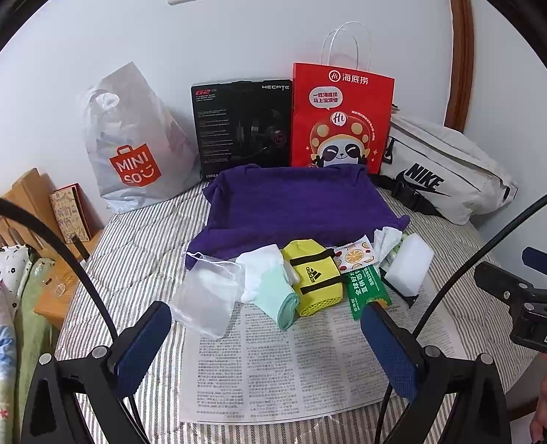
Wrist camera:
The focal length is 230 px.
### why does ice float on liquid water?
ice floats because water expands as it freezes, making it less dense than the liquid.

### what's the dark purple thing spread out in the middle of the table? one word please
cloth

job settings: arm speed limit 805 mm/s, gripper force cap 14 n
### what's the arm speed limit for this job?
the arm speed limit is 805 mm/s.

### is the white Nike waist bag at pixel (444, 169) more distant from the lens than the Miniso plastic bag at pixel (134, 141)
Yes

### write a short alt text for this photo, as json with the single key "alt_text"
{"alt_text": "a robot's view of a table with small packets and tissues in front of a purple cloth, with bags and a black box behind"}

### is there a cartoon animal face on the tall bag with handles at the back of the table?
yes, there is

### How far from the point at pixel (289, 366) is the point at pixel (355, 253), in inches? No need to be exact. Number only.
7

